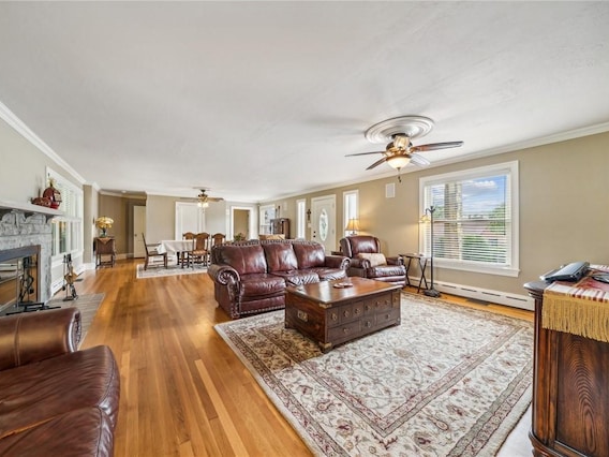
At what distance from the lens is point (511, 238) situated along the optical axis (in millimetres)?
3765

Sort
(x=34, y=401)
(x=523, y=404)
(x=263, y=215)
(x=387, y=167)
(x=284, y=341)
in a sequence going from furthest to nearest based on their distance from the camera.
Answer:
1. (x=263, y=215)
2. (x=387, y=167)
3. (x=284, y=341)
4. (x=523, y=404)
5. (x=34, y=401)

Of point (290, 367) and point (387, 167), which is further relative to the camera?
point (387, 167)

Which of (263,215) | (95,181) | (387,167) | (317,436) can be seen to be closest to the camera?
(317,436)

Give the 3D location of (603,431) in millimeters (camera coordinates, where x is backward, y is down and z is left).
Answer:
(-1080, 874, -1282)

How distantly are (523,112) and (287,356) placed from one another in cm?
350

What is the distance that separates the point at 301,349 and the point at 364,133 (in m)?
2.66

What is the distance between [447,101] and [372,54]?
1116 mm

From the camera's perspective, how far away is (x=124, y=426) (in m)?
1.44

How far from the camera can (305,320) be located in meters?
2.54

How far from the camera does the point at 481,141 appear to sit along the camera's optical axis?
3517 millimetres

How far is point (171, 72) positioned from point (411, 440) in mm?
2988

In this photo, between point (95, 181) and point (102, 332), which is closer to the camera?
point (102, 332)

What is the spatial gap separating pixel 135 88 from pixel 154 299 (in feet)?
10.3

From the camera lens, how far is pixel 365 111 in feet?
8.53

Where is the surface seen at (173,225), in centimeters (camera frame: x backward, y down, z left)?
(-863, -9, 463)

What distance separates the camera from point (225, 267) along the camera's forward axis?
10.8 ft

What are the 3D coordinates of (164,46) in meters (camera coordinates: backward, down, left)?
(-1.68, -1.24, 0.96)

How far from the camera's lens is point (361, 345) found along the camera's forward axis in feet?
7.96

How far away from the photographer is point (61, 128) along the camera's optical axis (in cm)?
304

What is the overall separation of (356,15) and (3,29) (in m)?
2.18

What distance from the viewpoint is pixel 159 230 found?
8.38m

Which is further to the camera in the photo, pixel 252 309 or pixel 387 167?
pixel 387 167
